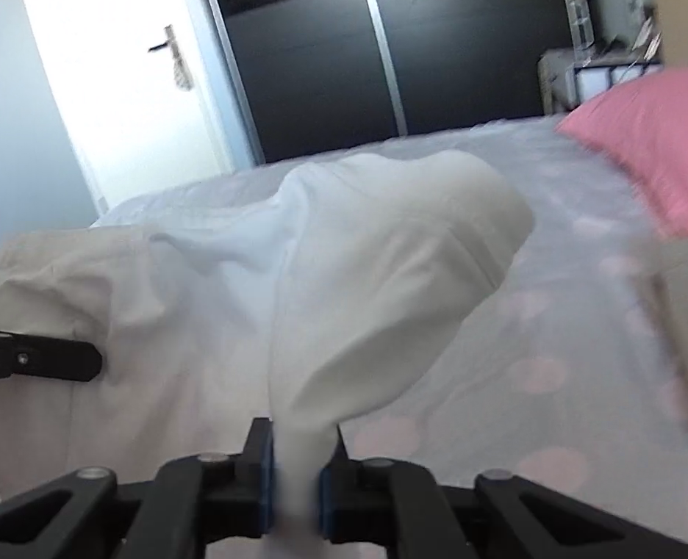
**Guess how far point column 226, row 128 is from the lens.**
About 265.7 centimeters.

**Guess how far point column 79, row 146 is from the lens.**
About 275.5 centimeters.

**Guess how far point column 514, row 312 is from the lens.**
About 72.6 centimeters.

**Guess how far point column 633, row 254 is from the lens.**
About 79.1 centimeters.

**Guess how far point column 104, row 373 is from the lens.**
About 18.2 centimeters.

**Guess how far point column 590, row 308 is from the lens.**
About 69.3 centimeters.

